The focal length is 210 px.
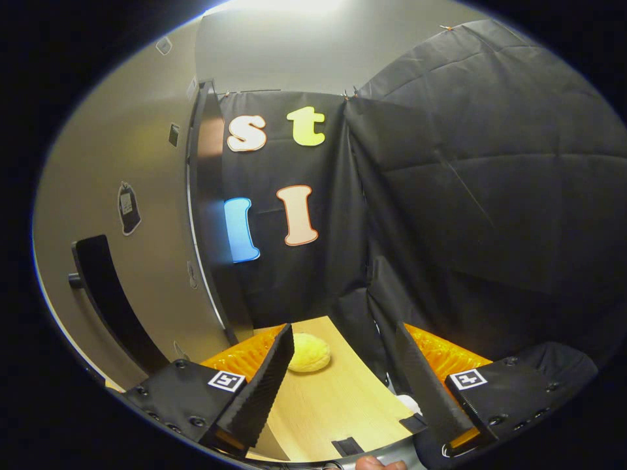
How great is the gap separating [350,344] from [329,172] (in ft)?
3.522

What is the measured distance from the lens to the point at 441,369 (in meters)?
0.066

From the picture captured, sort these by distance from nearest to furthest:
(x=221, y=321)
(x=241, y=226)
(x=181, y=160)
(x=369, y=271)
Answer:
(x=181, y=160) → (x=221, y=321) → (x=241, y=226) → (x=369, y=271)

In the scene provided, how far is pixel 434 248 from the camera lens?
57.4 centimetres

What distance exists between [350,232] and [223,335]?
78.9 centimetres

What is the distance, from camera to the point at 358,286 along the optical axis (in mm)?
1024

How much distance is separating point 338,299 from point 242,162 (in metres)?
0.912

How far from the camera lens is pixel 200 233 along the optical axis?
346 mm

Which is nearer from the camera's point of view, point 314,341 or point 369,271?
point 314,341

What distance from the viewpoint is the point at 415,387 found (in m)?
0.072

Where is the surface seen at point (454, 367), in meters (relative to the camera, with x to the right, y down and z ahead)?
(0.066, 0.074, 0.064)

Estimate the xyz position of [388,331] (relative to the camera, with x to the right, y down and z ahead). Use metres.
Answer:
(0.352, 0.539, 0.873)

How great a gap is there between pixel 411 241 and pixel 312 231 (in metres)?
0.471

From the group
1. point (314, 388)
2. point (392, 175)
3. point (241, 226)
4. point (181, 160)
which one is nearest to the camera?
point (181, 160)

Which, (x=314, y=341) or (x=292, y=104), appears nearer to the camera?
(x=314, y=341)

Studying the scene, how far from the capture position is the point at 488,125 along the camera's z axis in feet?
0.926

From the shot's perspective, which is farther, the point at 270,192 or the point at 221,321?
the point at 270,192

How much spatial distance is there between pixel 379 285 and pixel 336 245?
311 mm

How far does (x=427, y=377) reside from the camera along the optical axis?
6.3 centimetres

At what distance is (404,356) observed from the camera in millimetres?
102

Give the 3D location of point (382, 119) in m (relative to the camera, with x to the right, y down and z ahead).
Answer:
(0.259, -0.540, 0.692)

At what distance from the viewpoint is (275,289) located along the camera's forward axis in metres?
0.958

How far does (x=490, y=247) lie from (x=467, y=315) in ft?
0.890
